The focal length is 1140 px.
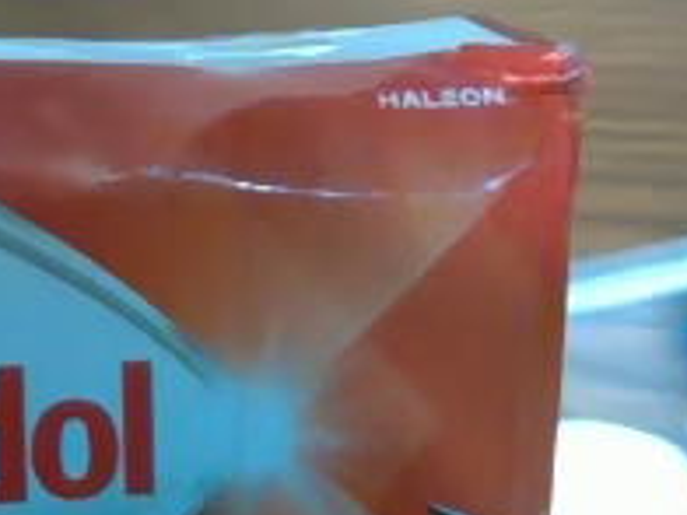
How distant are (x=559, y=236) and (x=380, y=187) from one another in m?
0.013

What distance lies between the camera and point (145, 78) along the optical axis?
0.244 ft

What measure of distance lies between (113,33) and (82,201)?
25.9cm

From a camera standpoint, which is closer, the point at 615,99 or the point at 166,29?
the point at 166,29

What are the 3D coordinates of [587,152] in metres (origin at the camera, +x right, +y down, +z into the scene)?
(0.069, -0.031, 0.356)

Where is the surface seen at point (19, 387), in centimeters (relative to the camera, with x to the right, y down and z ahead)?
(-2.1, 0.8, 7.1)

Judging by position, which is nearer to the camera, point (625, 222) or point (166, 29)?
point (166, 29)

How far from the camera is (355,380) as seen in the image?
78mm

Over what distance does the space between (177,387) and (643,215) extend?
300 millimetres

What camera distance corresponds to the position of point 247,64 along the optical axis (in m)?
0.077

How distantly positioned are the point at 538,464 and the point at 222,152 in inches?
1.22

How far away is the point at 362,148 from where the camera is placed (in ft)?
0.255

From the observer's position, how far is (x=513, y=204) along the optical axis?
0.266ft

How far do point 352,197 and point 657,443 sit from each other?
0.290 meters

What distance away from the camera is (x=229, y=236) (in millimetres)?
75

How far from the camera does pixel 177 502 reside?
0.075 metres

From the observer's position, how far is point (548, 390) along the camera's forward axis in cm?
8.4

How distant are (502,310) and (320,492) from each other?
17mm

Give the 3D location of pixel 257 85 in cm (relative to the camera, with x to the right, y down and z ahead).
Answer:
(-0.6, -1.1, 7.6)

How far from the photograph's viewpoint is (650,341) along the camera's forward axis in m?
0.352
